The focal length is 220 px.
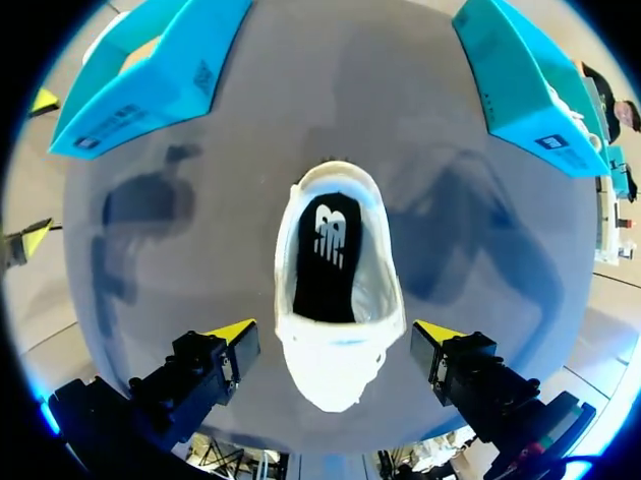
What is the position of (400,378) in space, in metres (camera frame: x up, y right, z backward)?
(-0.214, 0.120, -0.263)

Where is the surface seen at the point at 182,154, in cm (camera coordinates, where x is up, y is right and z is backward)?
(11.9, -19.2, -23.4)

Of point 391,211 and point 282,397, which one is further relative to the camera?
point 282,397

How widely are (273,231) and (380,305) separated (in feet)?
0.469

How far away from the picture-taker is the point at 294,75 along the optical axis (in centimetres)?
22.2

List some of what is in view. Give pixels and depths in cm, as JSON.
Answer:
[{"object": "black insole", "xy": [327, 255], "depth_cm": 20.5}]

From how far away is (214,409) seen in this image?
0.906 ft

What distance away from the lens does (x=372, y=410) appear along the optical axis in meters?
0.271

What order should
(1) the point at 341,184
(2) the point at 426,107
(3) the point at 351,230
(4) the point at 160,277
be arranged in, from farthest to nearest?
(4) the point at 160,277, (2) the point at 426,107, (3) the point at 351,230, (1) the point at 341,184

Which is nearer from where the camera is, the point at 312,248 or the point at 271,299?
the point at 312,248

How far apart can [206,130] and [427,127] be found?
0.961 feet

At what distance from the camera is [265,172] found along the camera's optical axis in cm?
23.6

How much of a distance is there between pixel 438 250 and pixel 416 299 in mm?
69

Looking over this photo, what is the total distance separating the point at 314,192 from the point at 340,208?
6.5 centimetres

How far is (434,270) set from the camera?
0.246m

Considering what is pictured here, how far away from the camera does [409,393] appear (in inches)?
10.50

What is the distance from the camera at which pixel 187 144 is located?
233 millimetres

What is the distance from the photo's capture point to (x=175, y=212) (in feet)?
0.793
